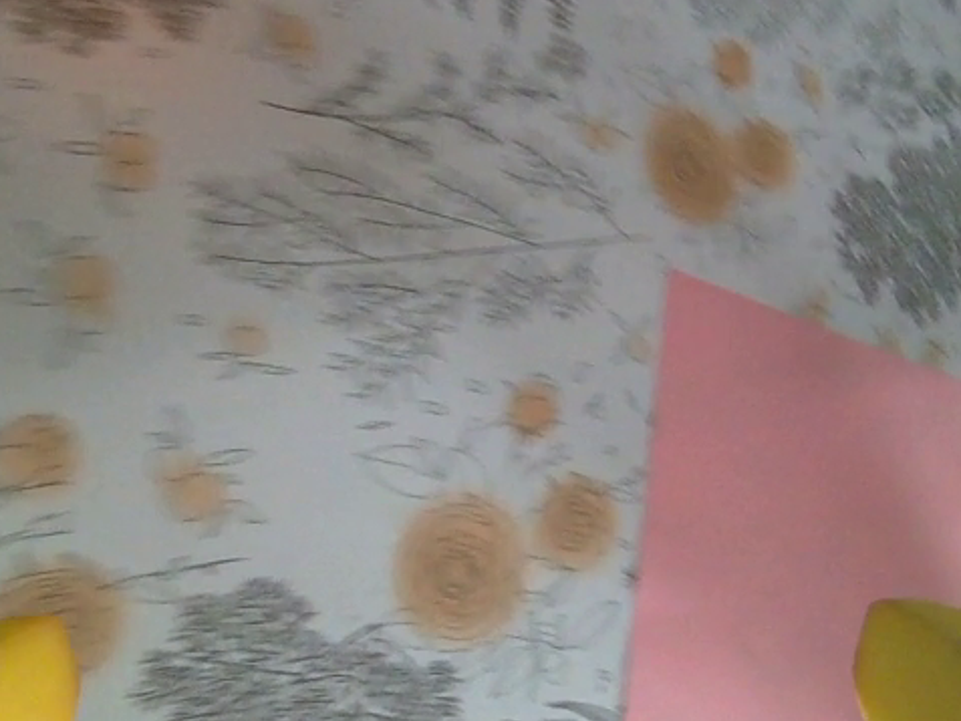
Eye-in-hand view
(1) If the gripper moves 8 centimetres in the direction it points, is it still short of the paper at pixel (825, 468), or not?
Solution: Yes
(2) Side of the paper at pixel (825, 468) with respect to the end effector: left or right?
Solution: Right, that's it.
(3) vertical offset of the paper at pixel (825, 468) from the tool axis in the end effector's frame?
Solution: The gripper should go 9.6 centimetres down.
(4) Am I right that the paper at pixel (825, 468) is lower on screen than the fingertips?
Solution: No.
